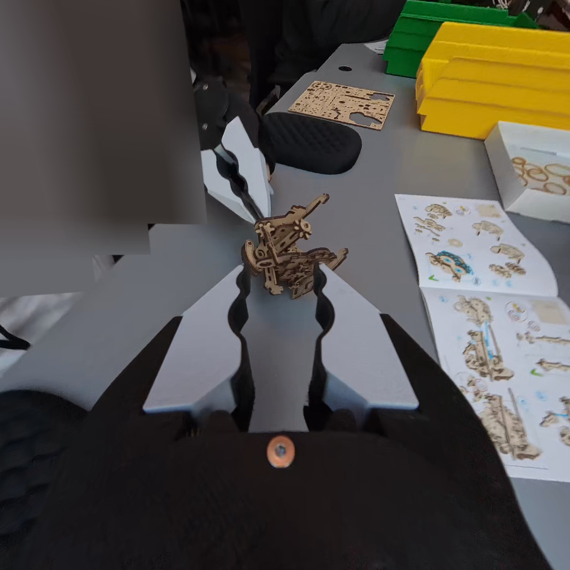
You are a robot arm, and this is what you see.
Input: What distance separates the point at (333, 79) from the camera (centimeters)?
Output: Around 57.6 centimeters
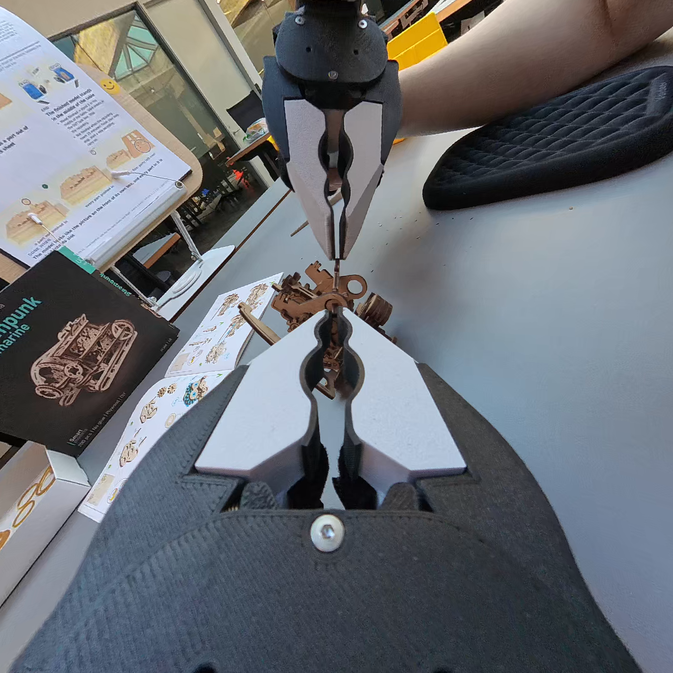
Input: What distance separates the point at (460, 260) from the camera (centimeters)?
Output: Around 22.2 centimeters
